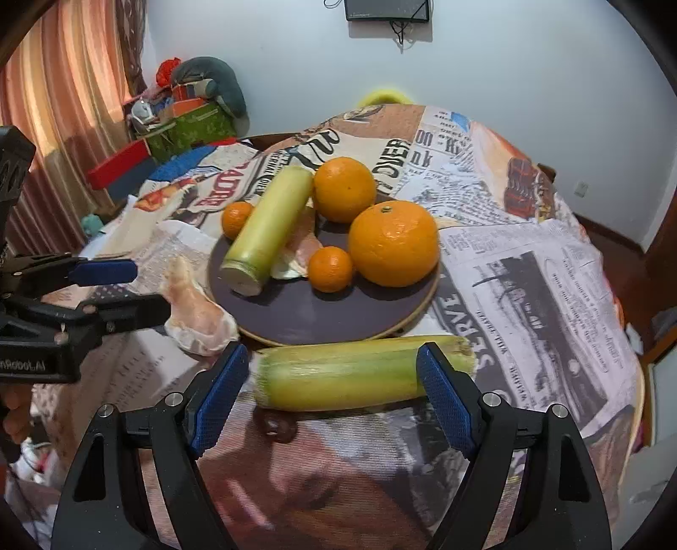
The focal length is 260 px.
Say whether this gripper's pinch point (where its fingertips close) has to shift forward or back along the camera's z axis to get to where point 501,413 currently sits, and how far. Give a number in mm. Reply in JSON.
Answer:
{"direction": "back", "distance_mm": 68}

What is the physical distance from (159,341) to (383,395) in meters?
0.170

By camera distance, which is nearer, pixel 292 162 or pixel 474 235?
pixel 474 235

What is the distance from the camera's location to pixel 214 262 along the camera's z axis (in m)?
0.211

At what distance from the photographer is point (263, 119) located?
139.7cm

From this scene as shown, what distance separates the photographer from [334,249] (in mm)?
187

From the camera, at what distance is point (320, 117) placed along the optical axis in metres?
1.310

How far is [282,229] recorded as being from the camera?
7.47 inches

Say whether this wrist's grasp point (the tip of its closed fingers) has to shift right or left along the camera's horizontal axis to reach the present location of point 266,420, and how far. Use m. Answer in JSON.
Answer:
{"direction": "left", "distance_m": 0.035}

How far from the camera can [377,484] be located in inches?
4.06

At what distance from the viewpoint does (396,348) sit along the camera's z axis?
127 millimetres

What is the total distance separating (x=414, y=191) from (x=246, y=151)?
0.790 meters

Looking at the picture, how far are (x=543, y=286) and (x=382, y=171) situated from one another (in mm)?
263

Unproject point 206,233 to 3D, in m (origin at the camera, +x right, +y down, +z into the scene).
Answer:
(-0.134, -0.051, 0.256)

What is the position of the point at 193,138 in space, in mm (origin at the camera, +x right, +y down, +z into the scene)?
(-789, -815, 1188)

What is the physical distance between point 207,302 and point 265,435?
0.316ft

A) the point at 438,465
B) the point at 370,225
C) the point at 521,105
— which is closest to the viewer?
the point at 438,465

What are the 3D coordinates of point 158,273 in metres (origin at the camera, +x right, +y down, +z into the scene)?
(-0.170, -0.007, 0.219)

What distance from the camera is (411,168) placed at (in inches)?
14.39

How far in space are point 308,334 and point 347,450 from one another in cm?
7.8

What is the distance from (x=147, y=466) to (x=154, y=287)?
16.0 centimetres

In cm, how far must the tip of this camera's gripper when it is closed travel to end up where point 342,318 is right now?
5.0

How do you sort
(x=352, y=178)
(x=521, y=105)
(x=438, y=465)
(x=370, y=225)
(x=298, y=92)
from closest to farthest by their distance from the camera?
(x=438, y=465) < (x=370, y=225) < (x=352, y=178) < (x=521, y=105) < (x=298, y=92)

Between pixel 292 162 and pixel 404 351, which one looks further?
pixel 292 162

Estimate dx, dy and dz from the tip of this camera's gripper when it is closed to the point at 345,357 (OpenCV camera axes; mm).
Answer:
(6, 1, -5)

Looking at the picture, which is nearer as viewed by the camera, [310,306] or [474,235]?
[310,306]

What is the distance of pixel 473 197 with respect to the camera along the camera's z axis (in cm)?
28.4
